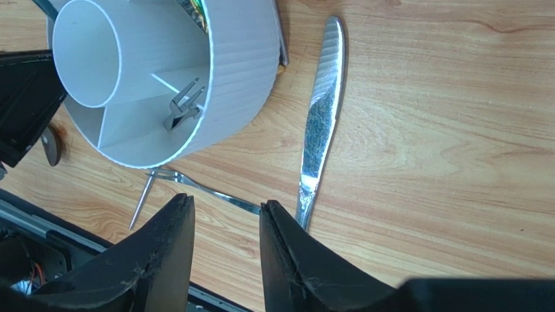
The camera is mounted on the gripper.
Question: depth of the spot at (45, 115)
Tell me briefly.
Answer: Maybe 271 millimetres.

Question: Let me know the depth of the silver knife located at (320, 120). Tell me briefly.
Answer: It's roughly 308 millimetres from the lens.

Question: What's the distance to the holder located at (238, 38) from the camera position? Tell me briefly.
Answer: I'd estimate 243 millimetres.

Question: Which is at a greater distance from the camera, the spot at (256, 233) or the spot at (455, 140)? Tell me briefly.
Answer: The spot at (256, 233).

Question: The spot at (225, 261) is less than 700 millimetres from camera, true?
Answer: yes

